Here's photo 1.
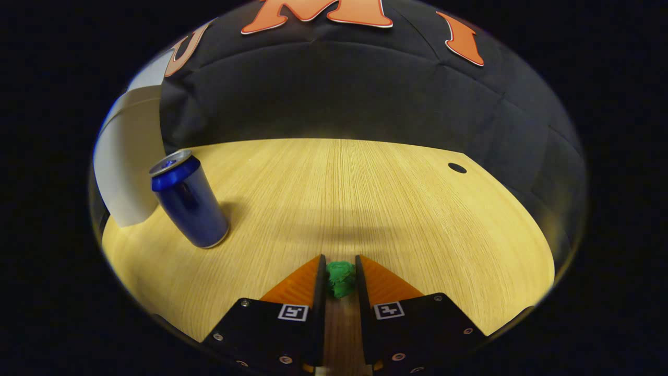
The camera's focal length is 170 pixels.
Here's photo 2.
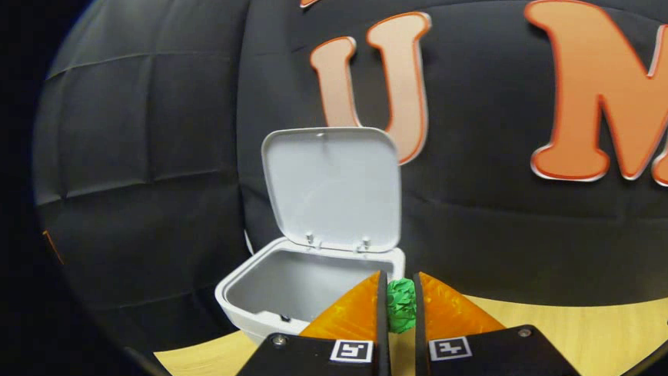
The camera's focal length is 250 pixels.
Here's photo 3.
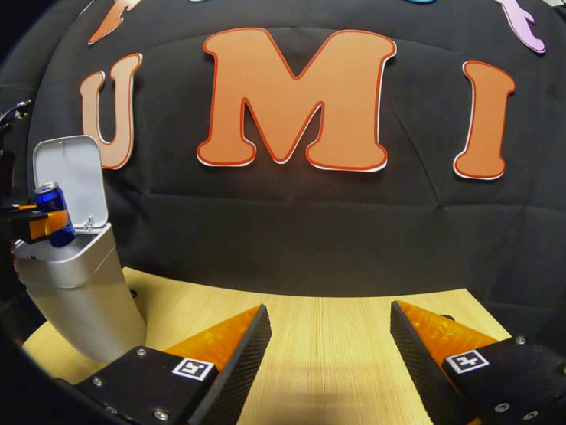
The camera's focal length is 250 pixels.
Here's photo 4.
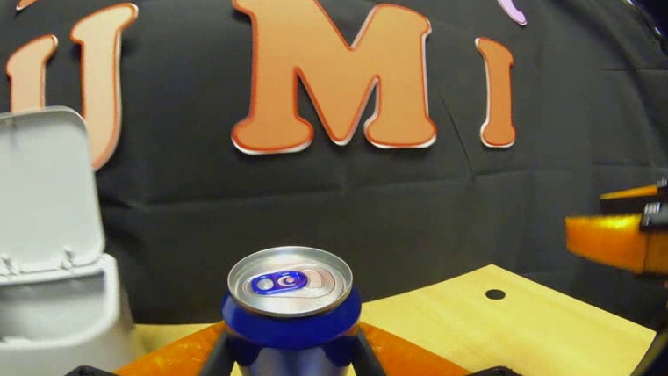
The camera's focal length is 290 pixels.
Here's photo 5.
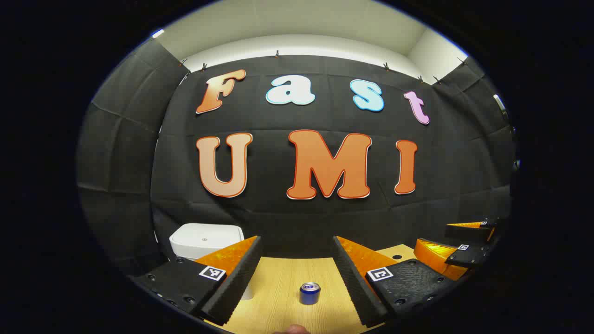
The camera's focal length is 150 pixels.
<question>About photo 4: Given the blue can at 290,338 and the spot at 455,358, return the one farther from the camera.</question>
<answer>The spot at 455,358</answer>
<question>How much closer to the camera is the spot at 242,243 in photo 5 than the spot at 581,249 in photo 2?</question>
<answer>131 millimeters</answer>
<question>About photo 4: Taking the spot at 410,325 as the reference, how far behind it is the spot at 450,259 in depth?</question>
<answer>131 millimeters</answer>
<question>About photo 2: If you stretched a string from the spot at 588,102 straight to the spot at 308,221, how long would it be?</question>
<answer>476 millimeters</answer>
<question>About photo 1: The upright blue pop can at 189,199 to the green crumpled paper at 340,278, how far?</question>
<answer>167 millimeters</answer>
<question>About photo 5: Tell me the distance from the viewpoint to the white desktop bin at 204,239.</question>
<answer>333 millimeters</answer>
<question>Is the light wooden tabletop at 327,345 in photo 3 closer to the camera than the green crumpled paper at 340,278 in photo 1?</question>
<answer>No</answer>
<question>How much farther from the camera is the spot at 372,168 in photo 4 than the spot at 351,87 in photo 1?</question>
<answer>163 millimeters</answer>
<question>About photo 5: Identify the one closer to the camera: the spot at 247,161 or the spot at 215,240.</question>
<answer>The spot at 215,240</answer>
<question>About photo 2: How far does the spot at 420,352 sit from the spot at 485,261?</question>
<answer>474 millimeters</answer>
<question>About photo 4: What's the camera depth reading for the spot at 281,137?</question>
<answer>431 millimeters</answer>
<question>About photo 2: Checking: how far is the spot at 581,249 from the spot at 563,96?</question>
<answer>314 millimeters</answer>
